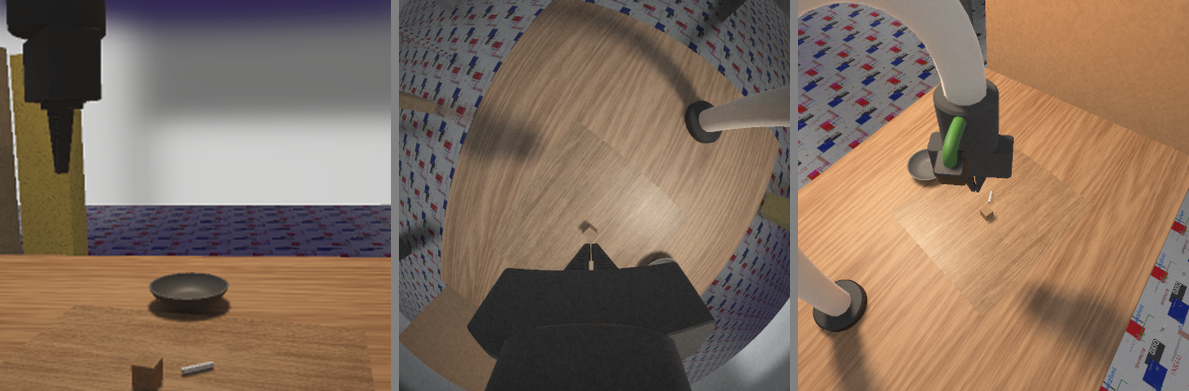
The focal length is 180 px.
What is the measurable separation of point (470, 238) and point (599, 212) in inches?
12.78

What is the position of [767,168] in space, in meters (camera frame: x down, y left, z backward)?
(-0.076, -0.493, -0.330)

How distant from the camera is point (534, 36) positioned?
0.859 ft

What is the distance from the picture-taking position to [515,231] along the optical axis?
1.152ft

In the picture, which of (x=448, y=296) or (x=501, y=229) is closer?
(x=501, y=229)

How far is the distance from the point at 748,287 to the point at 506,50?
3.115 m

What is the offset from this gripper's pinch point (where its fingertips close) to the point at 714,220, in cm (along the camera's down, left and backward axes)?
(1.5, -29.1, -20.4)

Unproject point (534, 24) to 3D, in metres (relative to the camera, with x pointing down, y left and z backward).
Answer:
(-0.391, 0.127, -0.253)

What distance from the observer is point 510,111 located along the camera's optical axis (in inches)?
11.79

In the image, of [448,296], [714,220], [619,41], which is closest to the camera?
[619,41]

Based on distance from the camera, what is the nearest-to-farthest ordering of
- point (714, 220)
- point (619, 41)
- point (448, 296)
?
point (619, 41) → point (714, 220) → point (448, 296)

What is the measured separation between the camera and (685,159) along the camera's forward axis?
1.069ft

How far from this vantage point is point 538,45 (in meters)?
0.268

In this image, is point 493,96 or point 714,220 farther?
point 714,220

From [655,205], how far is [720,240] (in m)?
0.221

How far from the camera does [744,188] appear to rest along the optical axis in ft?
1.116

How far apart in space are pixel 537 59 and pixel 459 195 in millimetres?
353

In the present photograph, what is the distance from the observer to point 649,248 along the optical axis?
14.32 inches

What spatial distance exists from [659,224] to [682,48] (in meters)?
0.406

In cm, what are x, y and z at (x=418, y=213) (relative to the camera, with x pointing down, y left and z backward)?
(16.5, 162.2, -105.0)

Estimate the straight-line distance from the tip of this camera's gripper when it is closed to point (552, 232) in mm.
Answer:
220

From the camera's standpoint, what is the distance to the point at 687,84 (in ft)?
0.957

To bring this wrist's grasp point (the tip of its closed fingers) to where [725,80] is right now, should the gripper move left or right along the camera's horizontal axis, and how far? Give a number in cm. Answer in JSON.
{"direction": "right", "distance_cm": 32.6}

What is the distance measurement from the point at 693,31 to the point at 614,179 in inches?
59.03

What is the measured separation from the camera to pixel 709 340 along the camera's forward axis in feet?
4.858

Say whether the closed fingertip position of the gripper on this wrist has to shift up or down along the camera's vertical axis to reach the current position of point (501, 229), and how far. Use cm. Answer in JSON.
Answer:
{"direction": "down", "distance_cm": 3.0}
